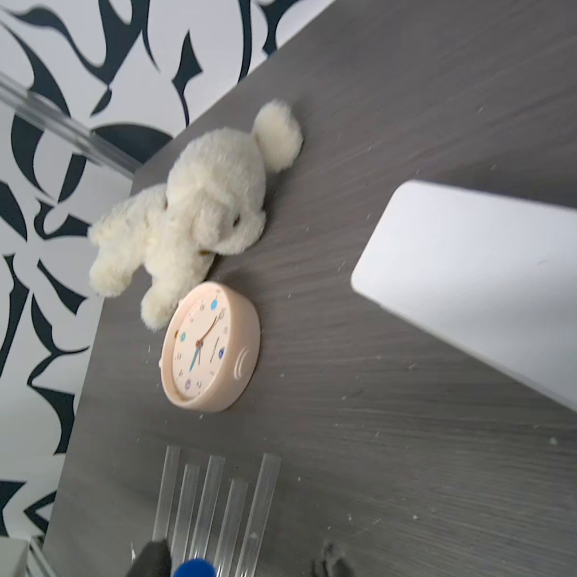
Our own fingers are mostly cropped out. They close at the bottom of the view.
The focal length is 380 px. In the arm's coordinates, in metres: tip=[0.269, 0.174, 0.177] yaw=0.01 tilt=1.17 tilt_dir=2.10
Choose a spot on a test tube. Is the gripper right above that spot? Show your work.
Test tube: pixel (194, 568)
Spot straight below the gripper: (511, 554)
Gap right in the image ≈ -0.008 m
Gap up in the image ≈ -0.001 m
Image right, in the arm's axes = (cos(yaw), sin(yaw)) = (cos(0.01), sin(0.01)) = (1.000, 0.010)
Image up, in the arm's axes = (-sin(yaw), cos(yaw)) = (-0.010, 1.000)
Move = gap right × image right + gap up × image up = -0.008 × (1.000, 0.010) + (-0.001) × (-0.010, 1.000) = (-0.008, -0.001) m
New position = tip + move = (0.269, 0.174) + (-0.008, -0.001) = (0.261, 0.173) m
Distance to move = √((-0.008)² + (-0.001)²) = 0.008 m
Lined up (within 0.02 m)? 0.008 < 0.02, so yes
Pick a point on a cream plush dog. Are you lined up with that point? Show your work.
Cream plush dog: pixel (198, 215)
Spot straight below the gripper: (511, 554)
Gap right in the image ≈ -0.156 m
Gap up in the image ≈ 0.256 m
Image right, in the arm's axes = (cos(yaw), sin(yaw)) = (cos(0.01), sin(0.01)) = (1.000, 0.010)
Image up, in the arm's axes = (-sin(yaw), cos(yaw)) = (-0.010, 1.000)
Move = gap right × image right + gap up × image up = -0.156 × (1.000, 0.010) + 0.256 × (-0.010, 1.000) = (-0.159, 0.254) m
New position = tip + move = (0.269, 0.174) + (-0.159, 0.254) = (0.110, 0.428) m
Distance to move = √((-0.159)² + 0.254²) = 0.300 m
Lined up (within 0.02 m)? 0.300 ≥ 0.02, so no
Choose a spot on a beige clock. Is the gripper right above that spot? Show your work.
Beige clock: pixel (213, 332)
Spot straight below the gripper: (511, 554)
Gap right in the image ≈ -0.200 m
Gap up in the image ≈ 0.178 m
Image right, in the arm's axes = (cos(yaw), sin(yaw)) = (cos(0.01), sin(0.01)) = (1.000, 0.010)
Image up, in the arm's axes = (-sin(yaw), cos(yaw)) = (-0.010, 1.000)
Move = gap right × image right + gap up × image up = -0.200 × (1.000, 0.010) + 0.178 × (-0.010, 1.000) = (-0.202, 0.176) m
New position = tip + move = (0.269, 0.174) + (-0.202, 0.176) = (0.067, 0.350) m
Distance to move = √((-0.202)² + 0.176²) = 0.268 m
Lined up (within 0.02 m)? 0.268 ≥ 0.02, so no
